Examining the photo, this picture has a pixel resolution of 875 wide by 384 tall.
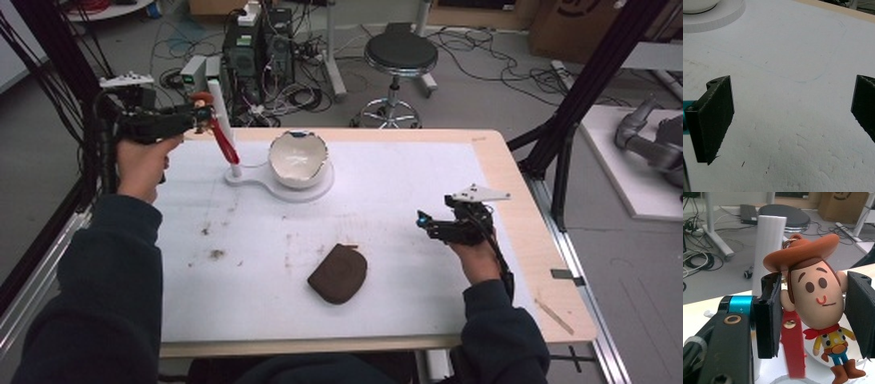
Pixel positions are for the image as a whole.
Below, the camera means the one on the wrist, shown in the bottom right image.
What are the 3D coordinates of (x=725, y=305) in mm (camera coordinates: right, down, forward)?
(-24, 8, 91)

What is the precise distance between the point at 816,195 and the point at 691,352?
3.02 meters

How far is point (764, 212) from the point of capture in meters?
1.14

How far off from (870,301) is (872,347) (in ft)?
0.07

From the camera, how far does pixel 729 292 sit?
53.98 inches

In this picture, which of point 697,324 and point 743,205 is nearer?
point 697,324

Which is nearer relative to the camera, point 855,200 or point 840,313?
point 840,313

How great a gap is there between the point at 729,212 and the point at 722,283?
122.4cm

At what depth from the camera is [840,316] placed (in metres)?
0.10

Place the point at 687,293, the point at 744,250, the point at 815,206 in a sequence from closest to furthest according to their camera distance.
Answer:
1. the point at 687,293
2. the point at 744,250
3. the point at 815,206

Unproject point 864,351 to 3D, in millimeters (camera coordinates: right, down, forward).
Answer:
(40, 30, 87)

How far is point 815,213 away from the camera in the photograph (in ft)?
9.05

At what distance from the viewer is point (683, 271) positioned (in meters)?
1.45

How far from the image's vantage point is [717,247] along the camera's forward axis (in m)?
1.71

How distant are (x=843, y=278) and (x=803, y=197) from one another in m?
2.93

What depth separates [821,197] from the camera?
2.67 m

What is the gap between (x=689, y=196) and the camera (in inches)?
91.89
